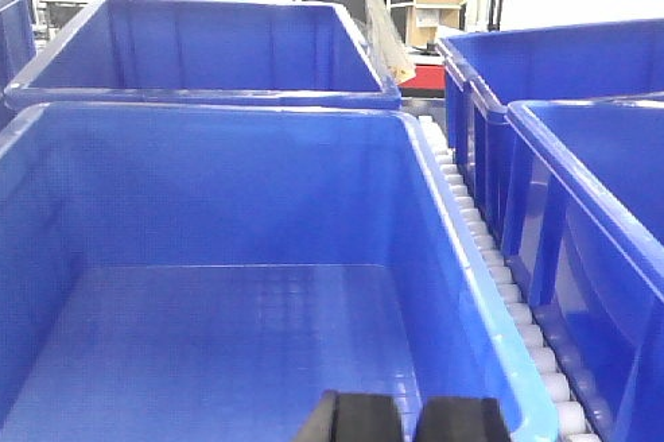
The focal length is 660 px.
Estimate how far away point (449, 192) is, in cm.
45.2
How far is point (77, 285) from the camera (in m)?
0.592
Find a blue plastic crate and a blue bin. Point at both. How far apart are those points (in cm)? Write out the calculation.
Blue plastic crate: pixel (3, 27), depth: about 81.4 cm
Blue bin: pixel (239, 53), depth: about 99.8 cm
Difference in the image plane: about 24.8 cm
Depth difference = 99.8 - 81.4 = 18.4 cm
Total distance = sqrt(difference in the image plane^2 + depth difference^2) = sqrt(24.8^2 + 18.4^2) = 30.9 cm
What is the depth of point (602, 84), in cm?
93.2
